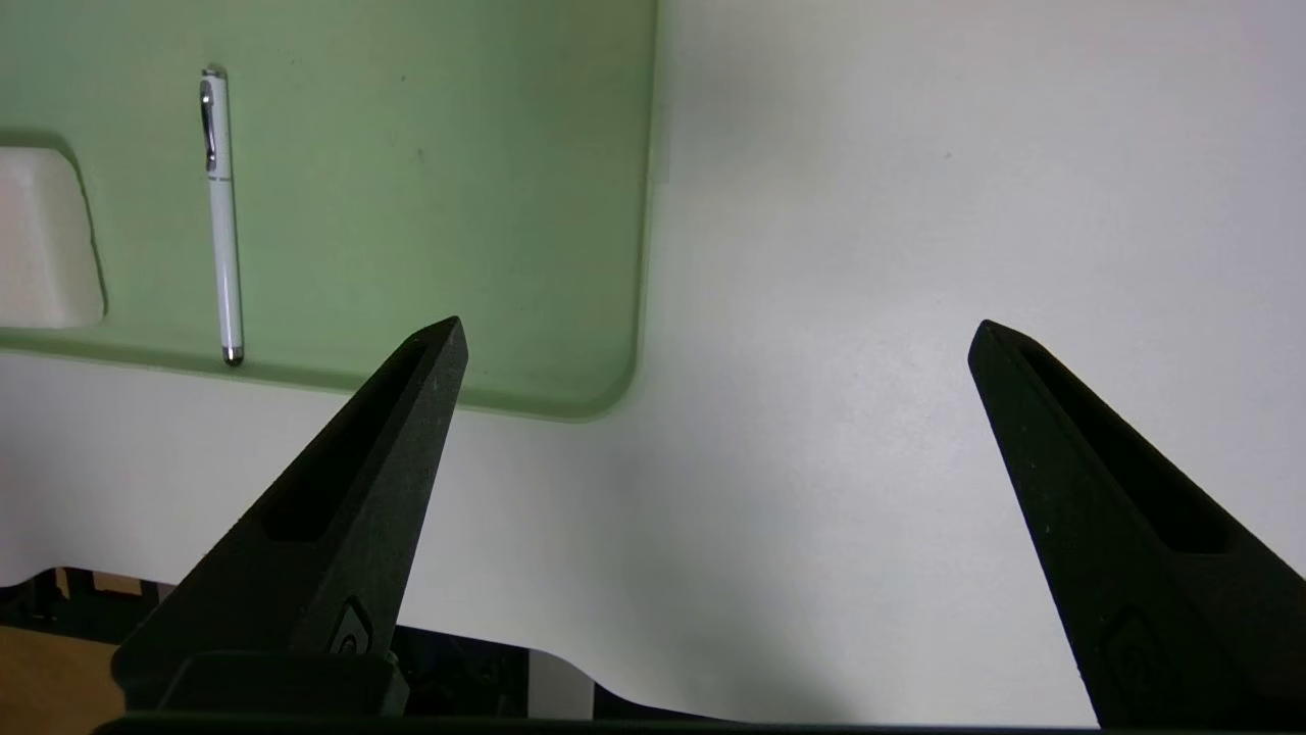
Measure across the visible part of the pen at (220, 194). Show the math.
Real size ~ 14.0 cm
Edges: (212, 66), (231, 366)
Size in pixels = sqrt((231 - 212)**2 + (366 - 66)**2) = 301 px
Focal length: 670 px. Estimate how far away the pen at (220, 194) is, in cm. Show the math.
Depth = focal length * real size / size in pixels = 670 * 14.0 / 301 = 31.2 cm
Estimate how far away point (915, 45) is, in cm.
26.8
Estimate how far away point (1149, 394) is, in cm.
28.3
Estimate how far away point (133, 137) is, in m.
0.315
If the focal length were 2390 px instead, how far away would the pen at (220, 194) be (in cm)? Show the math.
Depth = focal length * real size / size in pixels = 2390 * 14.0 / 301 = 111.2 cm
